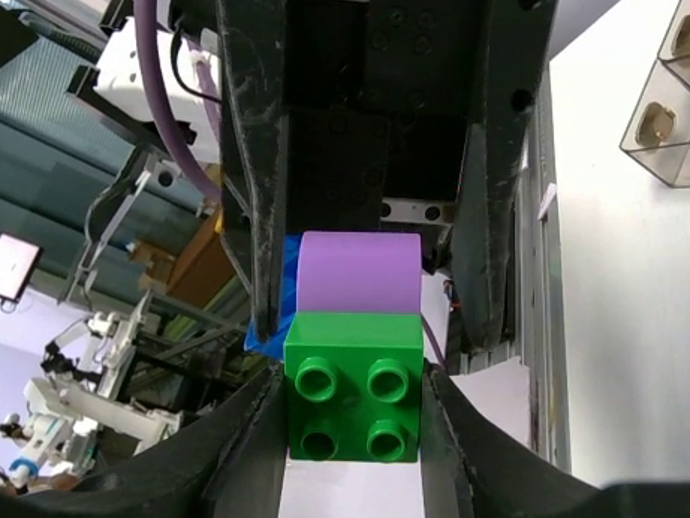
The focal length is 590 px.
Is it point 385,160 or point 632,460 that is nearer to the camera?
point 385,160

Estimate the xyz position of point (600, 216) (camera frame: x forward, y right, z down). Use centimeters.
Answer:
(53.2, 23.7, -4.0)

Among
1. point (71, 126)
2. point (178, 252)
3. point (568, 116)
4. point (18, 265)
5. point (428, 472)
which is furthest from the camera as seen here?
point (178, 252)

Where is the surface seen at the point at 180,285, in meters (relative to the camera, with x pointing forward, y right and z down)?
(4.651, -1.277, 0.210)

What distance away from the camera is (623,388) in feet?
1.397

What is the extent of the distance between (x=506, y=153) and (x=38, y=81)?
4.398 metres

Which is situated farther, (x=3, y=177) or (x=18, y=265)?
(x=3, y=177)

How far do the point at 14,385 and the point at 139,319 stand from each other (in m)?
1.370

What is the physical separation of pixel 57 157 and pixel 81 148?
0.195 meters

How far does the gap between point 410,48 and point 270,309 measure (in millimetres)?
105

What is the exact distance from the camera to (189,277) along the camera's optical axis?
459.8 centimetres

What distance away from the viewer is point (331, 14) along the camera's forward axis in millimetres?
210

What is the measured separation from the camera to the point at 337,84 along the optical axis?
218 mm

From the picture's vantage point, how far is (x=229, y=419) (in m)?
0.107

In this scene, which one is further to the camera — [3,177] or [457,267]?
[3,177]

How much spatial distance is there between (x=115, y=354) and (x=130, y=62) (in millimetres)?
2408

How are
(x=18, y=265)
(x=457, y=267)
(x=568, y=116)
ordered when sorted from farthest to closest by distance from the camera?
(x=18, y=265) → (x=568, y=116) → (x=457, y=267)

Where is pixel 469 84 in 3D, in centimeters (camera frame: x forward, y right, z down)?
(20.8, 4.4, -6.1)

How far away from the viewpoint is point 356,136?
0.219m

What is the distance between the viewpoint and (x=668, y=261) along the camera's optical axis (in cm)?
44.2

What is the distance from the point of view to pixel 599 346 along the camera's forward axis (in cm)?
46.4

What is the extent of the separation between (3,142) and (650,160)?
4612 mm

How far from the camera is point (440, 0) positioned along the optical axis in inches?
7.85
